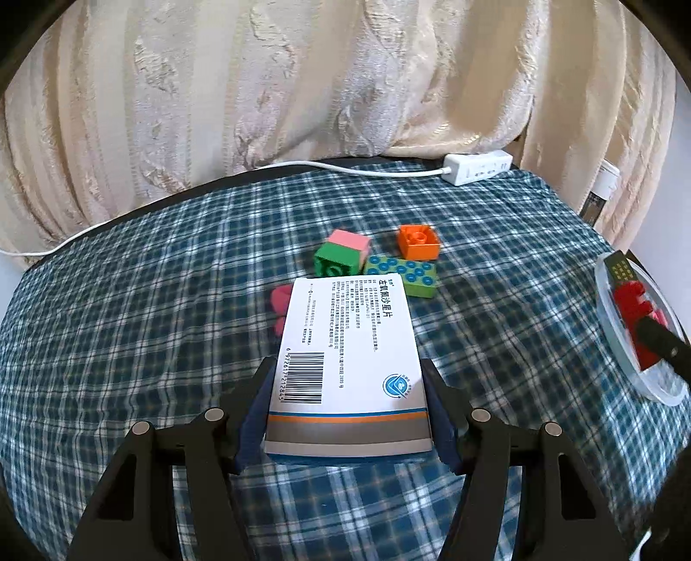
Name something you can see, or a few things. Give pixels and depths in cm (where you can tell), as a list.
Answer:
- white power strip (476, 168): 35.5 cm
- orange block (418, 241): 23.5 cm
- bowl (622, 341)
- white medicine box (347, 350): 11.5 cm

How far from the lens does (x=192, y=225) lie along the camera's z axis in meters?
0.29

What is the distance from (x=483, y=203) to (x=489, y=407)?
0.948ft

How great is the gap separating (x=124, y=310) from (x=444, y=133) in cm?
50.7

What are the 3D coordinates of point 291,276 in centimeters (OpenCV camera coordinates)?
(-4.8, -1.4, 23.3)

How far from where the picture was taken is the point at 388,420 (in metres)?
0.09

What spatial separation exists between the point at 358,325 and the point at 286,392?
0.150 feet

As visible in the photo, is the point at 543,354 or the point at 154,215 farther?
the point at 154,215

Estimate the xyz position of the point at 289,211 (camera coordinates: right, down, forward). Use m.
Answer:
(-0.068, -0.096, 0.301)

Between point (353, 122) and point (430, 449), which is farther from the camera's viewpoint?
point (353, 122)

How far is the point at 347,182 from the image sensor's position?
0.35 m

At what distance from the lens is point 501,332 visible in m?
0.19

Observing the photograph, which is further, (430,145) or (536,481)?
(430,145)

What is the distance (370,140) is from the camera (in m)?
0.35

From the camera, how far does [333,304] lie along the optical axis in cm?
13.6

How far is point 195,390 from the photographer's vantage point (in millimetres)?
157

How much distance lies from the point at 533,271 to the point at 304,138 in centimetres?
36.1

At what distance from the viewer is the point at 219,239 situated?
269 mm
